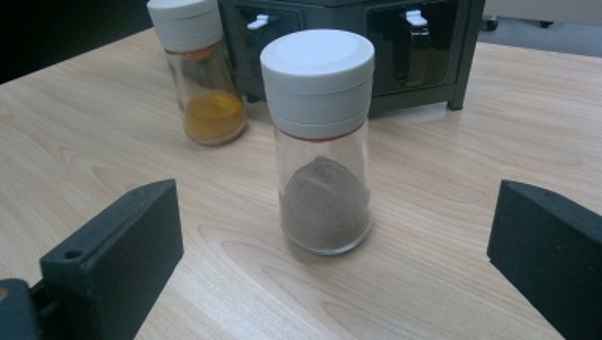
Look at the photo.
How far is the spot at pixel (145, 213) from me, looking through this camera, in m? Format: JSON
=> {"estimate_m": 0.074}
Estimate the camera's range to the spot at pixel (59, 73). I need it in m. Format: JSON
=> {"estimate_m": 0.575}
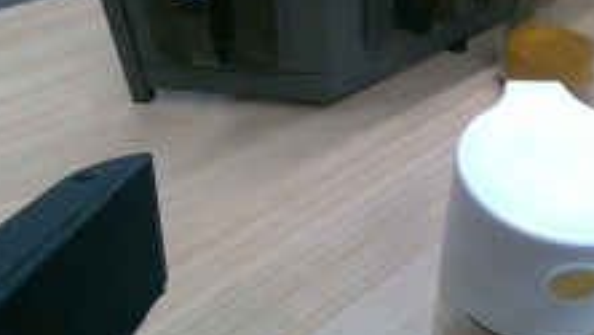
How far is the spot at pixel (349, 52) from me, looking through this camera, in m? Format: JSON
=> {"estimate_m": 0.377}
Estimate the camera's range to the spot at pixel (370, 242). I need it in m. Format: JSON
=> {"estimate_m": 0.308}
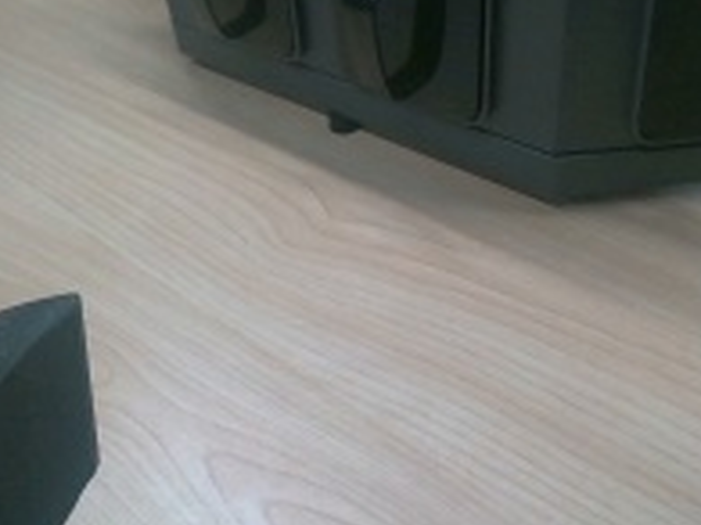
How far is the spot at pixel (224, 231) from me, looking through this camera, in m? Format: JSON
=> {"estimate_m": 0.355}
Estimate the camera's range to the spot at pixel (185, 379). I need it in m. Format: JSON
=> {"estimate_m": 0.288}
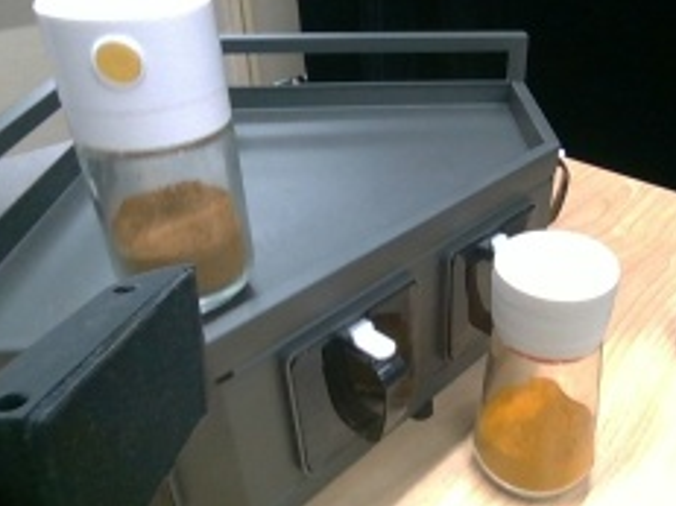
How far is the spot at pixel (232, 413) from me, looking through this camera, in m? Format: JSON
=> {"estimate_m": 0.257}
Estimate the camera's range to the spot at pixel (449, 475). I need it in m. Format: JSON
=> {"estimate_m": 0.343}
